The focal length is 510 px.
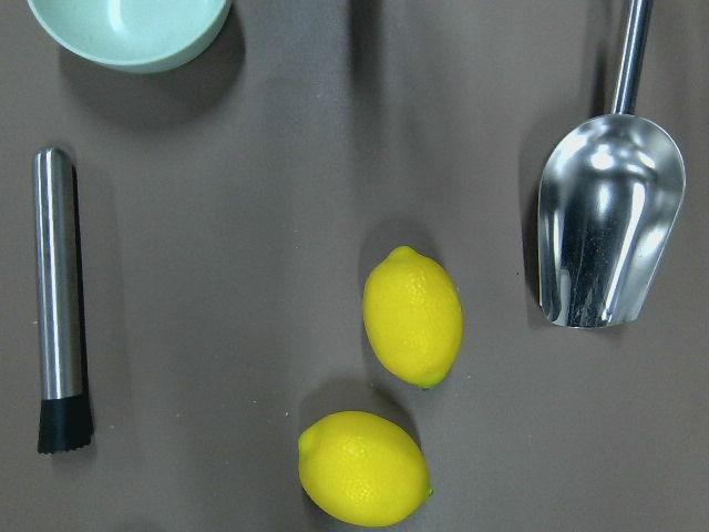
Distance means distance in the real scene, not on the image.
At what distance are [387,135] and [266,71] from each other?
0.101 m

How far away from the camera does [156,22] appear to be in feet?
1.221

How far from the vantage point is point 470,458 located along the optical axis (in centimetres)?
36.9

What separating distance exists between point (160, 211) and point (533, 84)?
292 millimetres

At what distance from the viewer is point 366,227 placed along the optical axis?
0.375 m

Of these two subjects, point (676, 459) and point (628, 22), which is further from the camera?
point (676, 459)

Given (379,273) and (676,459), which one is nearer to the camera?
(379,273)

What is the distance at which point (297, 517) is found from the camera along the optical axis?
363 mm

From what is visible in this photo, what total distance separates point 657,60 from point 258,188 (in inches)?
12.47

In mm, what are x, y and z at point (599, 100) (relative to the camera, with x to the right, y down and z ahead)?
(184, -124, 386)

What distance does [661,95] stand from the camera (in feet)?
1.268

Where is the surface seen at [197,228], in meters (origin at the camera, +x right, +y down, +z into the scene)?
(-0.115, -0.026, 0.371)

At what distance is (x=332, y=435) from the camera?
0.319 meters

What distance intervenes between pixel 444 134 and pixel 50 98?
290 millimetres

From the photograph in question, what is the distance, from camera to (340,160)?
1.237ft

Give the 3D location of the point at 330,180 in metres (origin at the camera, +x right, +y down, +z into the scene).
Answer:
(-0.018, -0.062, 0.376)

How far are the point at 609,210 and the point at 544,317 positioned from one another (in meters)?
0.088

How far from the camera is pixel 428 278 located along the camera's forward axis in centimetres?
31.8

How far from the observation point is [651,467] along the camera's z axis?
0.373 meters

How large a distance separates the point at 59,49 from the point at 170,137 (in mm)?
106

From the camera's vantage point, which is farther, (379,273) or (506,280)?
(506,280)
